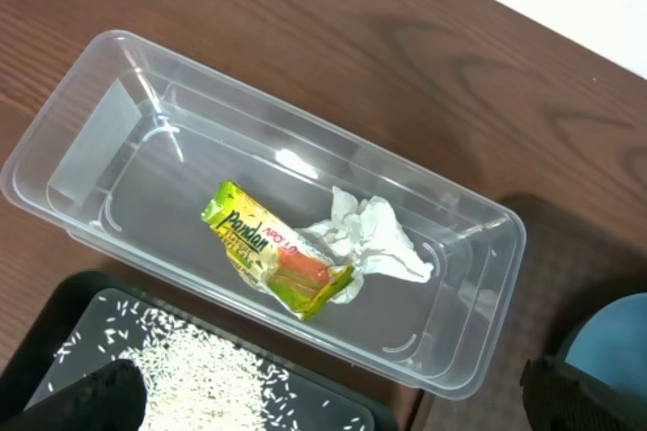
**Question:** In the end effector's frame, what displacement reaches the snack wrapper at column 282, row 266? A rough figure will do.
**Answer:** 38 millimeters left, 101 millimeters down, 218 millimeters forward

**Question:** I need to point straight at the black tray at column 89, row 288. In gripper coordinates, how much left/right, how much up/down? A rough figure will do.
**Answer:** 190 millimeters left, 116 millimeters down

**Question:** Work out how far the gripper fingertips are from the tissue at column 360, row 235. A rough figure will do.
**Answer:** 247 millimeters

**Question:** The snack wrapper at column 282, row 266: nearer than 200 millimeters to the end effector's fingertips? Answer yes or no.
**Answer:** No

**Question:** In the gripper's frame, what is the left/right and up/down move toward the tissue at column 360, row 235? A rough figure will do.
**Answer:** 24 millimeters right, 81 millimeters down

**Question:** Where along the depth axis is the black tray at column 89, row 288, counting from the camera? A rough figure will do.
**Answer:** 333 millimeters

